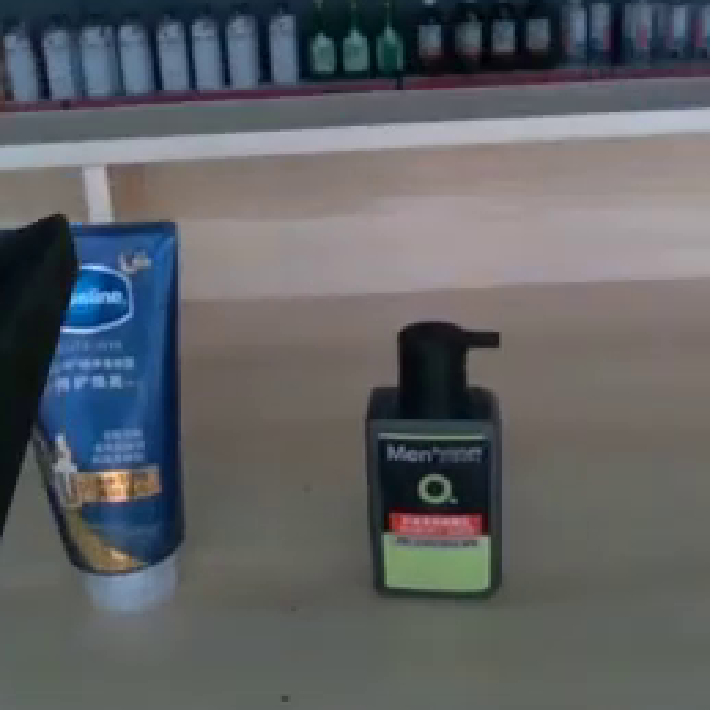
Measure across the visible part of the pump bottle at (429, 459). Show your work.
True size ≈ 5.7 cm
Edges: (368, 459), (497, 459)
Apparent size = 497 - 368 = 129 px
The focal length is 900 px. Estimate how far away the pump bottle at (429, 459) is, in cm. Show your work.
Depth = focal length · true size / apparent size = 900 · 5.7 / 129 = 39.8 cm
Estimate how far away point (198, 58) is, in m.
2.08
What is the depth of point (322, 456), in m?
0.55
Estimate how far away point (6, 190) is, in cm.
69.7
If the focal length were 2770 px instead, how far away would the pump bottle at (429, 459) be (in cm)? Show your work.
Depth = focal length · true size / apparent size = 2770 · 5.7 / 129 = 122.4 cm
